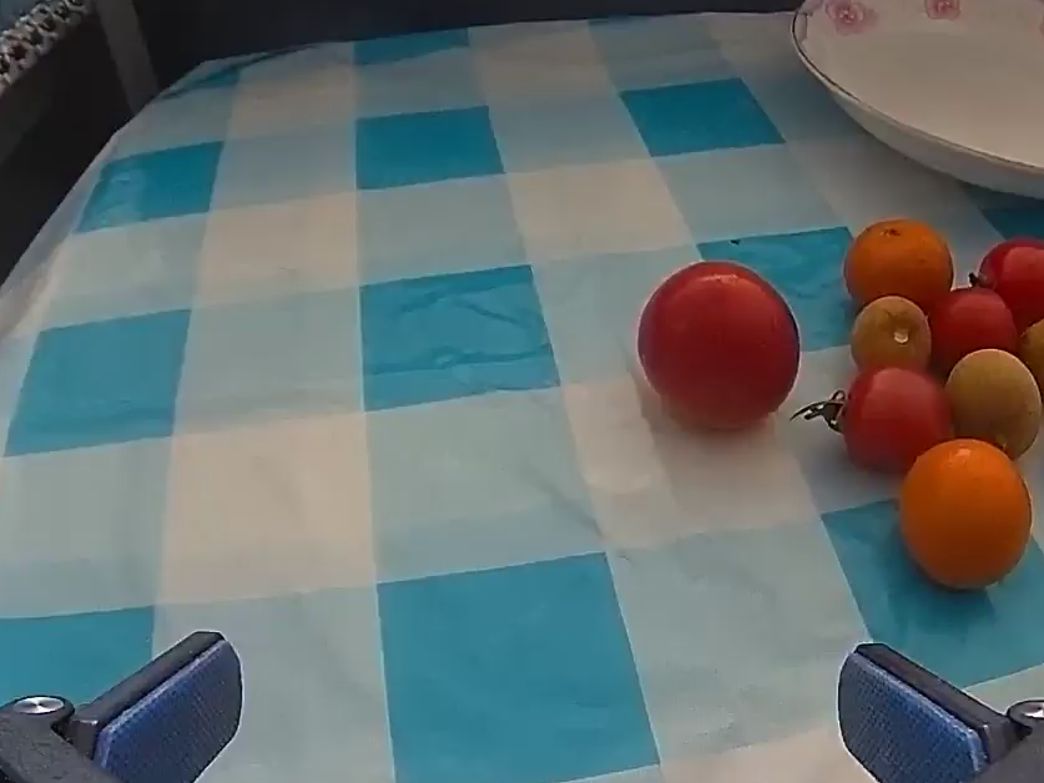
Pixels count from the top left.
(1) How wide must the gripper open to fit around the big red tomato at [719, 333]? I need it in inches.
Solution: Somewhere near 1.6 inches.
(2) Depth of the blue-and-white checked cloth from the viewer? I need it in inches.
Solution: That's 10.4 inches.
(3) What's the z-distance of the big red tomato at [719, 333] from the camera? I need it in inches.
Solution: The depth is 9.0 inches.
